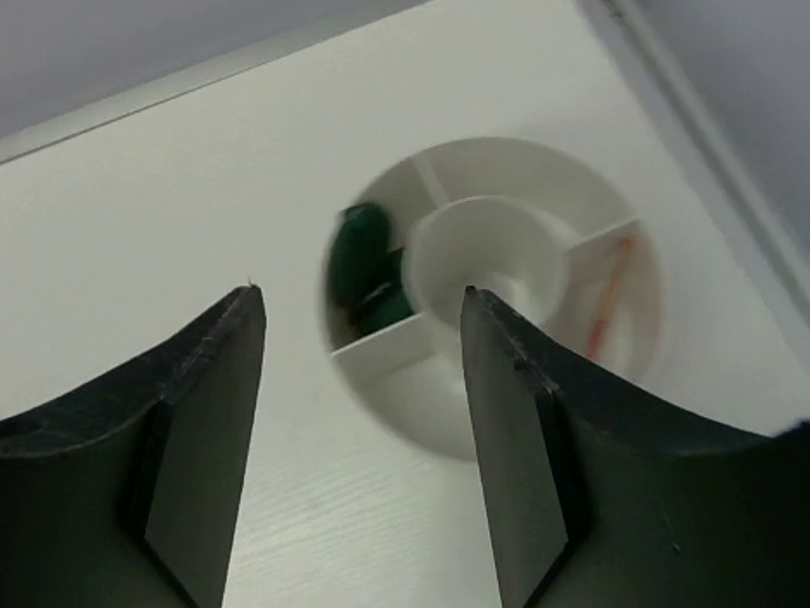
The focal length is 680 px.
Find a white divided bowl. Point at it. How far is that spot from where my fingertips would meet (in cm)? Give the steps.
Where the fingertips would meet: at (359, 302), depth ≈ 14.9 cm
White divided bowl: at (506, 217), depth ≈ 28.4 cm
Forward = object depth - fingertip depth = 28.4 - 14.9 = 13.5 cm
Right of the fingertips ≈ 6.1 cm
Down from the fingertips ≈ -1.6 cm
Total distance = √(forward² + right² + down²) = √(13.5² + 6.1² + (-1.6)²) = 14.9 cm
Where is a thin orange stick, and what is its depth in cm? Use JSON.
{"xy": [610, 297], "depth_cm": 30.8}
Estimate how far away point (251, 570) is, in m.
0.344
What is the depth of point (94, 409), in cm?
8.1
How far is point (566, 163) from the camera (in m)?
0.313
